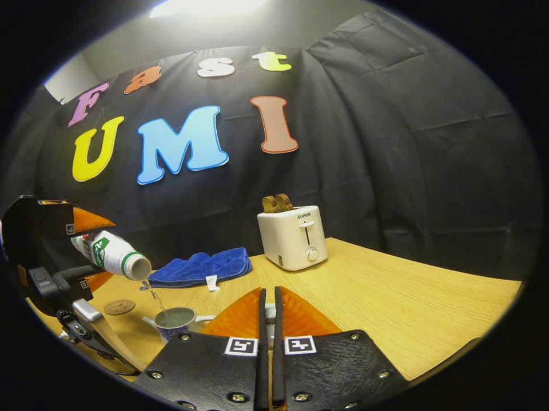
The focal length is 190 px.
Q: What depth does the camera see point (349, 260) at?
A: 16.4 inches.
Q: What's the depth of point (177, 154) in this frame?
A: 25.3 inches.
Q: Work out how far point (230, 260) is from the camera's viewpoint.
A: 19.7 inches.
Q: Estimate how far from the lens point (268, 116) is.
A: 30.2 inches.
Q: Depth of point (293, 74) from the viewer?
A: 34.6 inches.
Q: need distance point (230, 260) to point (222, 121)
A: 25.2 inches.
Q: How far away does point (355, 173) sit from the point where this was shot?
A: 27.2 inches.
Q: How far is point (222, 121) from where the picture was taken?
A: 27.8 inches.
